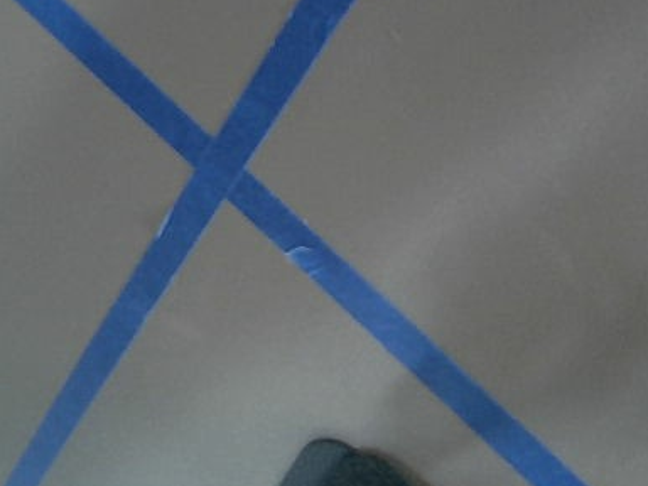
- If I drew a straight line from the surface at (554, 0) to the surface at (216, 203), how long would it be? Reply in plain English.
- The straight-line distance between the surface at (554, 0) and the surface at (216, 203) is 9 cm.
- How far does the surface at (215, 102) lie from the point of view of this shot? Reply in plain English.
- Measured from the camera, the surface at (215, 102) is 18 cm away.
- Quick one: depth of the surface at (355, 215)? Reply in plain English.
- From where the picture was taken, the surface at (355, 215) is about 18 cm away.
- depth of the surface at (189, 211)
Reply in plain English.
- The distance between the lens and the surface at (189, 211) is 20 cm.
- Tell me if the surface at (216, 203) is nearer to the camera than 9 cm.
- No
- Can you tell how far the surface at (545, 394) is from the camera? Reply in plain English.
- The camera is separated from the surface at (545, 394) by 17 cm.
